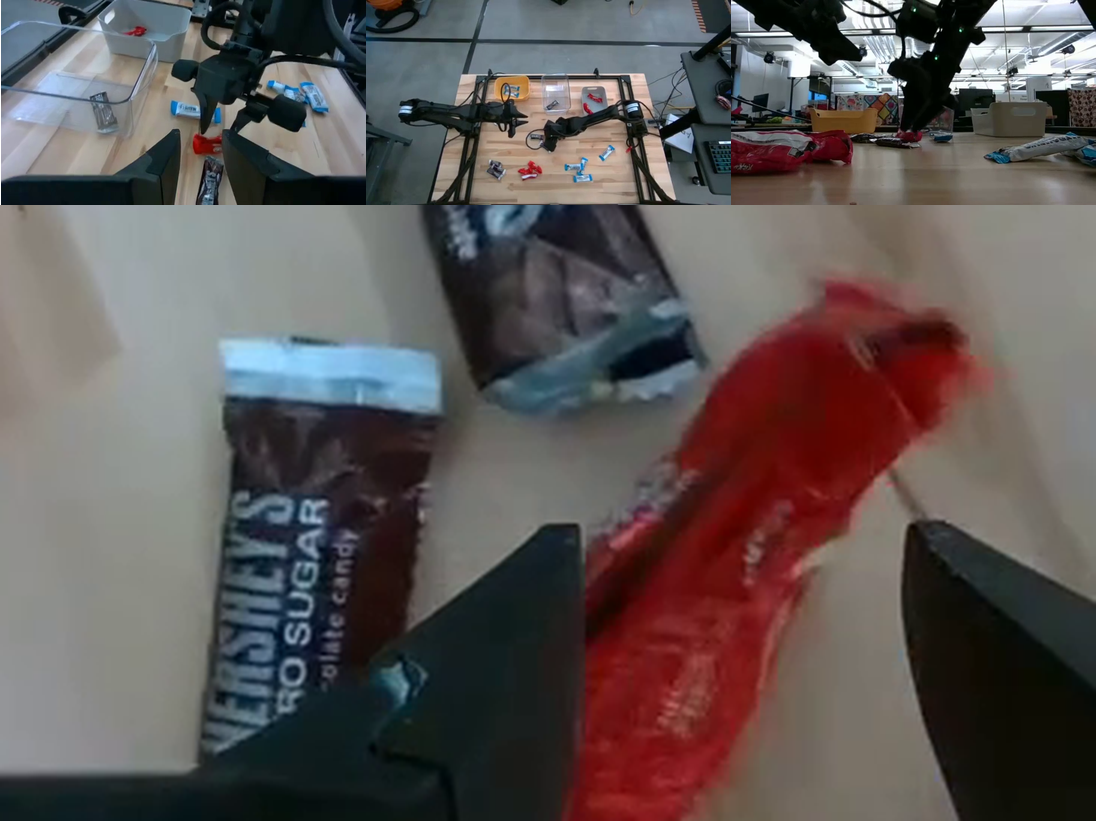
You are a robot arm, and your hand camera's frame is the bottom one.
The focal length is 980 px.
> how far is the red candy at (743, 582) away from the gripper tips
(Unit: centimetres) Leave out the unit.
0.4
